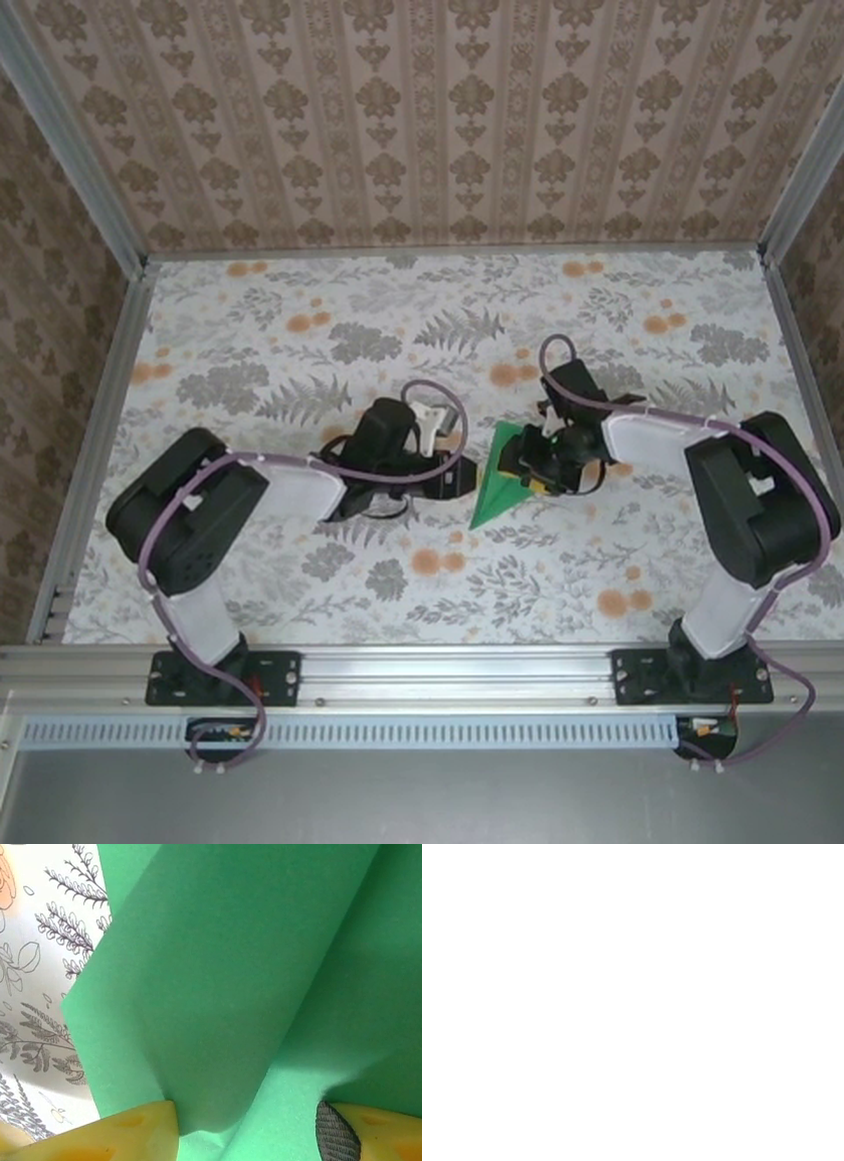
how far r the fingers from the paper near (329, 876)
I need it in metres. Leave out the unit.

0.059

